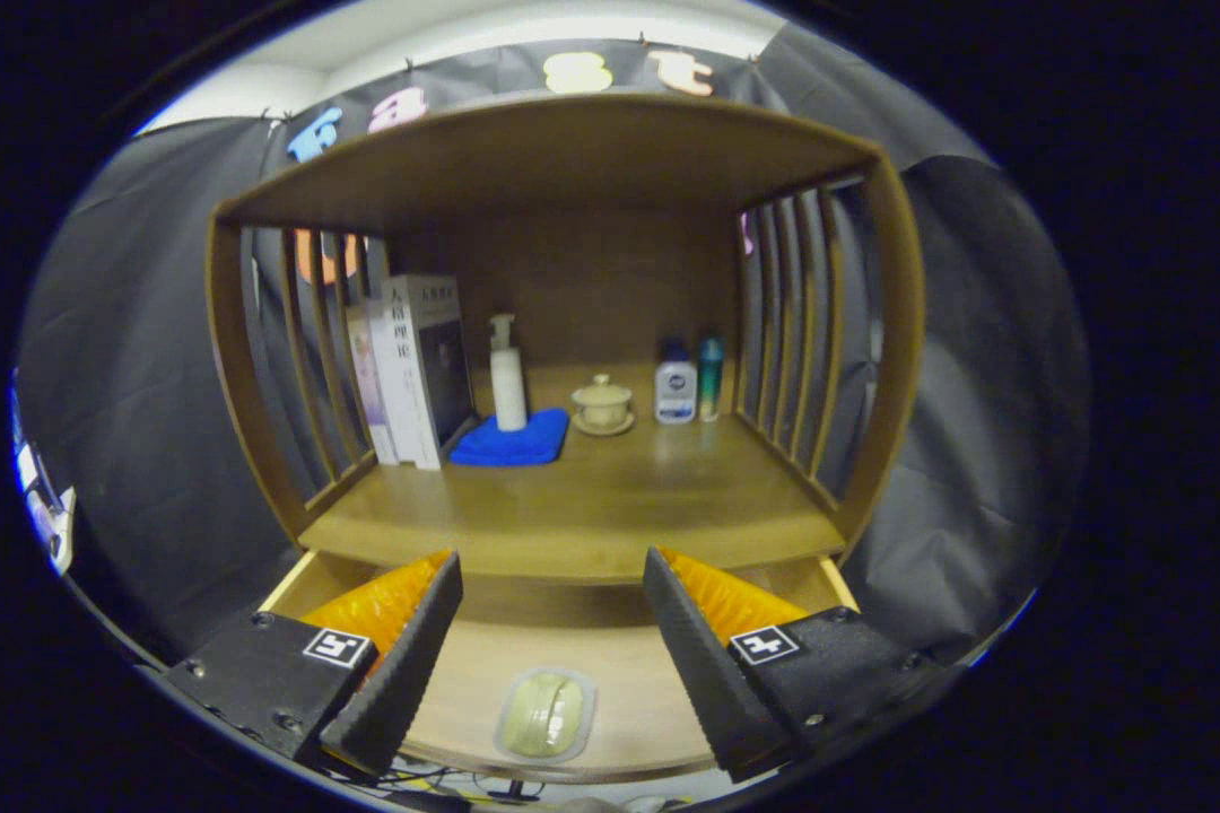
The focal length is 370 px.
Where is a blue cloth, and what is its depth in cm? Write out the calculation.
Pixel: (494, 447)
Edge pixels: (455, 447), (565, 434)
Size in pixels = √((565 - 455)² + (447 - 434)²) = 111 px
True size ≈ 14.5 cm
Depth = focal length × true size / size in pixels = 370 × 14.5 / 111 = 48.3 cm
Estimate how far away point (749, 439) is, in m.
0.46
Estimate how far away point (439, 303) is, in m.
0.45
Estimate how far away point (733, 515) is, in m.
0.31
